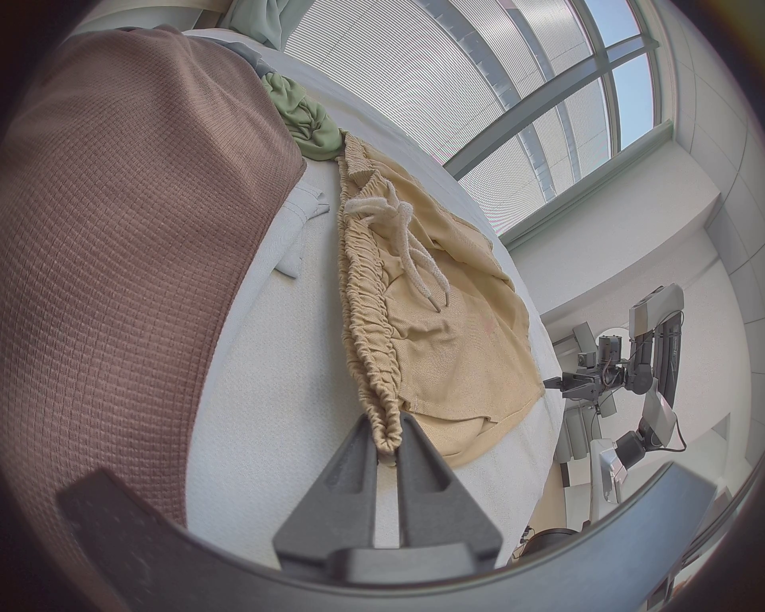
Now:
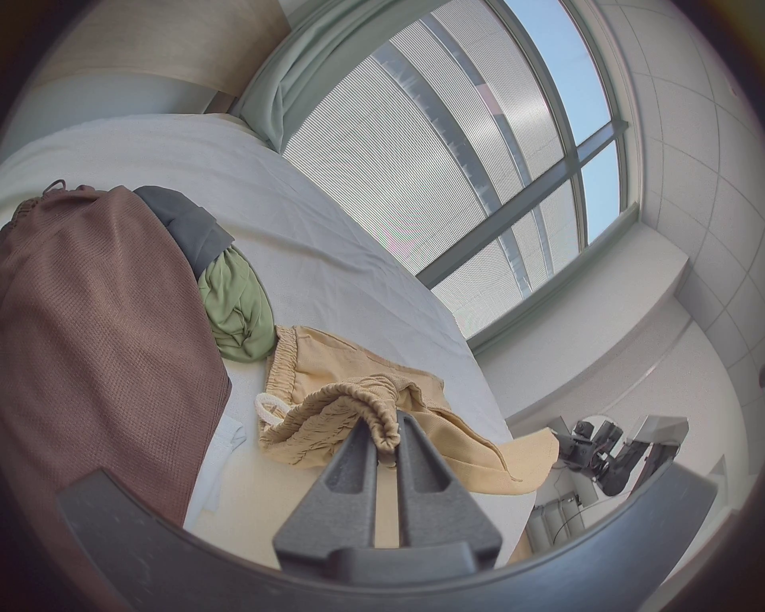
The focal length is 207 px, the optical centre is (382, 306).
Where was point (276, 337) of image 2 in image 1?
[343, 142]
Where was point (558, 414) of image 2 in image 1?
[583, 320]
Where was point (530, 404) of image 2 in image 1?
[558, 306]
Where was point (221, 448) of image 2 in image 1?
[305, 202]
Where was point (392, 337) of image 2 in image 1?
[438, 194]
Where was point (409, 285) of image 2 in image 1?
[438, 168]
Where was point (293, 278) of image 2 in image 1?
[337, 120]
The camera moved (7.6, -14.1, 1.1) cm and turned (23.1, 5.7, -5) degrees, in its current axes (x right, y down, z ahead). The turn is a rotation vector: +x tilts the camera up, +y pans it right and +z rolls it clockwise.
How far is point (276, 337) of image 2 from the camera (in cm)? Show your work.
Match in image 1: (343, 142)
Lens distortion: too large to triangulate
Estimated depth: about 23.6 cm
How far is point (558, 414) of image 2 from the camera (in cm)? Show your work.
Match in image 1: (583, 320)
Lens distortion: too large to triangulate
Estimated depth: about 173.8 cm
